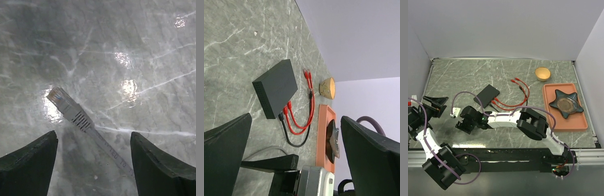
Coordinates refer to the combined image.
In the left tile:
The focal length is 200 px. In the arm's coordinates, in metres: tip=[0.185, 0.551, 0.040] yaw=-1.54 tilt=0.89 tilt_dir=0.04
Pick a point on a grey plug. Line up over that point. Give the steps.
Grey plug: at (64, 104)
Going straight down, the gripper lands at: (94, 134)
Gap right in the image ≈ -0.026 m
Gap up in the image ≈ 0.026 m
Image right, in the arm's axes = (cos(yaw), sin(yaw)) = (cos(-1.54), sin(-1.54)) = (0.031, -1.000)
Image up, in the arm's axes = (-sin(yaw), cos(yaw)) = (1.000, 0.031)
Move = gap right · image right + gap up · image up = -0.026 · (0.031, -1.000) + 0.026 · (1.000, 0.031) = (0.025, 0.027) m
New position = tip + move = (0.185, 0.551) + (0.025, 0.027) = (0.210, 0.578) m
Length of the move = √(0.025² + 0.027²) = 0.037 m
Already lined up (within 0.02 m)? 0.037 ≥ 0.02, so no
